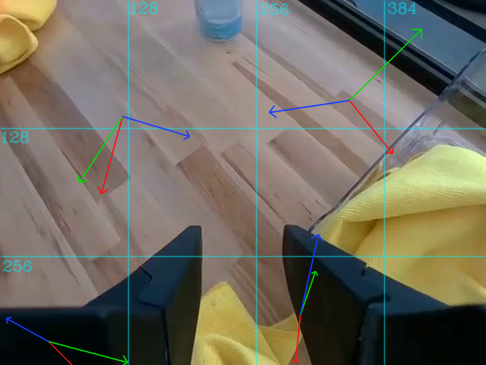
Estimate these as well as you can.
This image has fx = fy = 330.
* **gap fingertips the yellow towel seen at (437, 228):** 17.2 cm
